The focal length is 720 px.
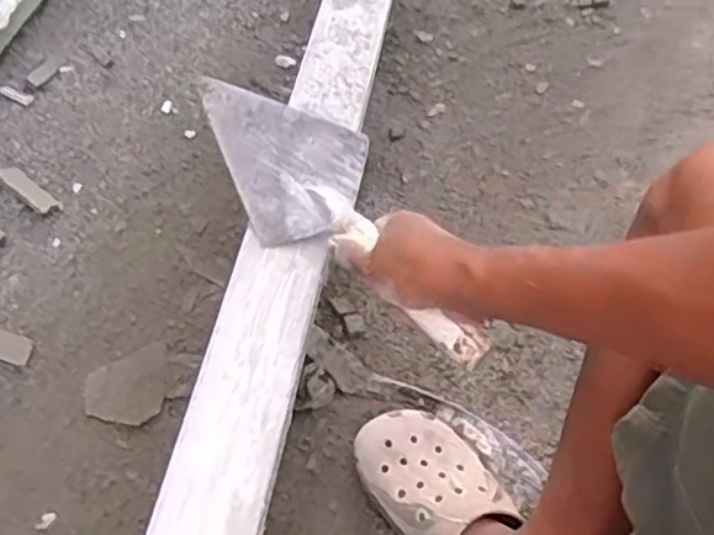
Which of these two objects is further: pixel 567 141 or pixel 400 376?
pixel 567 141

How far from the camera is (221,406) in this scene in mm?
569

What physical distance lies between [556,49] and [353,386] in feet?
1.955

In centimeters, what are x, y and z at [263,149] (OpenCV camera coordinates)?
(-8.5, -10.7, 66.1)

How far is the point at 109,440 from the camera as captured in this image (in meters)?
0.752

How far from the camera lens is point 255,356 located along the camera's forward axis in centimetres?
59.5

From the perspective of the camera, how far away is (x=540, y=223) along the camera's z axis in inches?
35.63

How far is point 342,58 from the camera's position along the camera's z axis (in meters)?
0.800

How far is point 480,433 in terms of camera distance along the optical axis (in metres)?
0.775

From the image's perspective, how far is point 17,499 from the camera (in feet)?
2.366

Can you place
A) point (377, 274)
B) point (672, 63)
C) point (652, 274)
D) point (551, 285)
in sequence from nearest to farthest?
1. point (652, 274)
2. point (551, 285)
3. point (377, 274)
4. point (672, 63)

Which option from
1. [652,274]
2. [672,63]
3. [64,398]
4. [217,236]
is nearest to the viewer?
[652,274]

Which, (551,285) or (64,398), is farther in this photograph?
(64,398)

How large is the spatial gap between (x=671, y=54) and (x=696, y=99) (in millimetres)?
88

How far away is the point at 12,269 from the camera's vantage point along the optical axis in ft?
2.749

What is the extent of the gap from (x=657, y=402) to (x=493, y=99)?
617mm

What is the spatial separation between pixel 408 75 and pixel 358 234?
546mm

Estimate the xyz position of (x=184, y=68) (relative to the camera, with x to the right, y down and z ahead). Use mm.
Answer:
(-246, -284, 1037)

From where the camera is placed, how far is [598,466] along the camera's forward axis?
1.892ft

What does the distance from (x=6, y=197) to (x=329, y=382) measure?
1.519 feet

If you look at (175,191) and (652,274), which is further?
(175,191)

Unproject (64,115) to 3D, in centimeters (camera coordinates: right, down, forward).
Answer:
(-39.0, -20.3, 97.1)

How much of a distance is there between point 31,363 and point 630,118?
810mm
